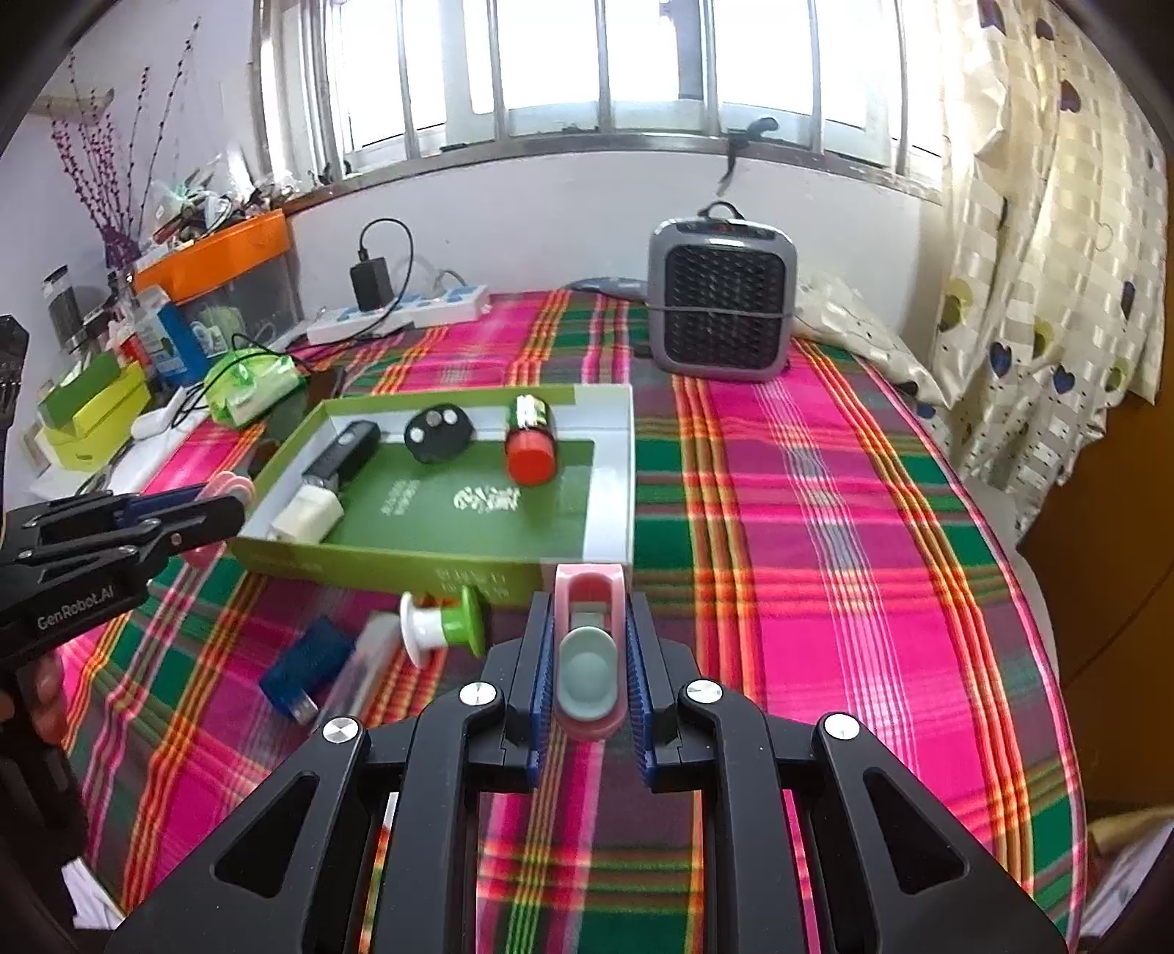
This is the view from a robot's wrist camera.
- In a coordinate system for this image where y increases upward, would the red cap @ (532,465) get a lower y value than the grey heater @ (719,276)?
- yes
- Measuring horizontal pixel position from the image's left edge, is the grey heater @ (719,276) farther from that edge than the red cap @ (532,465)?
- yes
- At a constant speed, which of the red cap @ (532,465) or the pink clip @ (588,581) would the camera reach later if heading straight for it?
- the red cap
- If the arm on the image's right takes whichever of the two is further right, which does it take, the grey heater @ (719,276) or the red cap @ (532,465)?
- the grey heater
